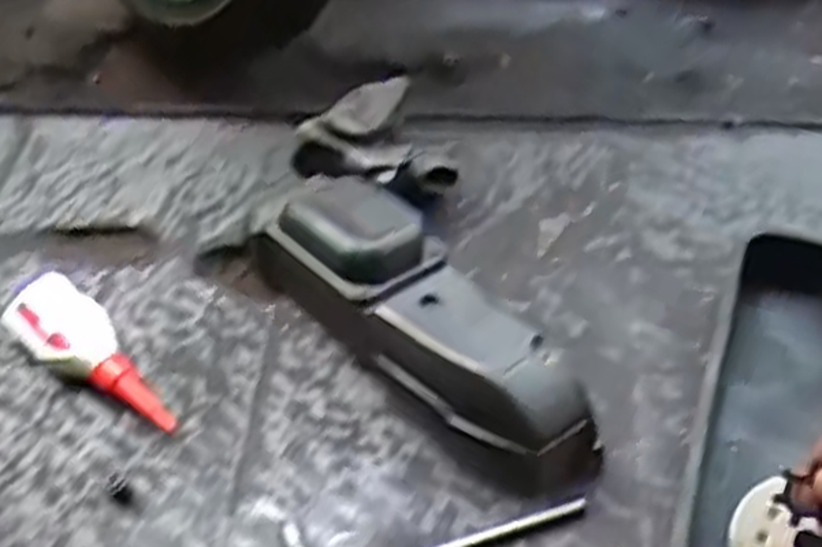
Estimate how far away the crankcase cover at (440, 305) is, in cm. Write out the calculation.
Opposite edges: (298, 187), (556, 447)
Physical size ~ 28.9 cm
Size in the image = sqrt((556 - 298)**2 + (447 - 187)**2) = 366 px
Focal length ~ 970 px
Distance from the camera = focal length * physical size / size in the image = 970 * 28.9 / 366 = 76.6 cm
